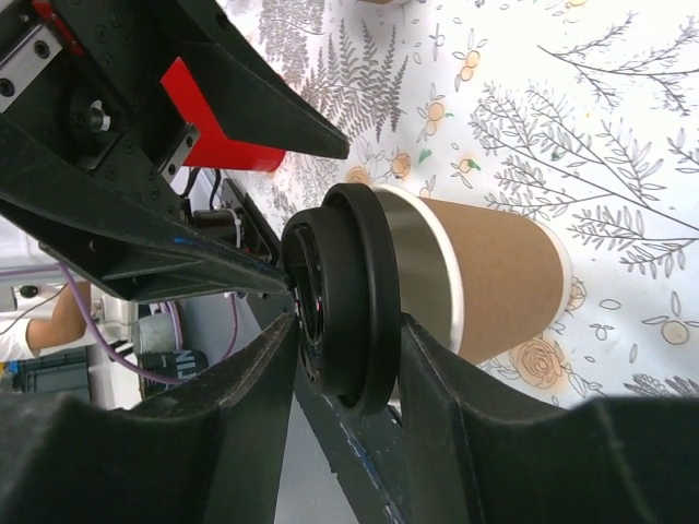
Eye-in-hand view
Q1. Left of the end effector or right of it, where's the cup seen at (486, 275)?
[1] right
[2] left
A1. 1

Q2. How far ahead of your fingertips is the cup seen at (486, 275), counting only the way the gripper faces? I need it in meters.
A2. 0.015 m.

